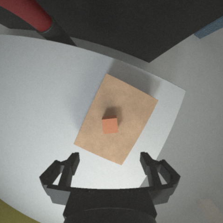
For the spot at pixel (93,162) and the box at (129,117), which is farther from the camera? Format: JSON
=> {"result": "spot at pixel (93,162)"}
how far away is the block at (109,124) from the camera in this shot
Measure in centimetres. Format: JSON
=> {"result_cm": 31.7}
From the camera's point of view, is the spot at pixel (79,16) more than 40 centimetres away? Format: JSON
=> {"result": true}
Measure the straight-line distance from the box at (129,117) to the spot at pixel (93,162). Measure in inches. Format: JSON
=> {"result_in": 9.9}
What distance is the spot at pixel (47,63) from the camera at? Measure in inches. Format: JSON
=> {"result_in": 16.0}
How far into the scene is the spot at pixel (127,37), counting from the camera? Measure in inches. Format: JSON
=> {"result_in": 32.9}
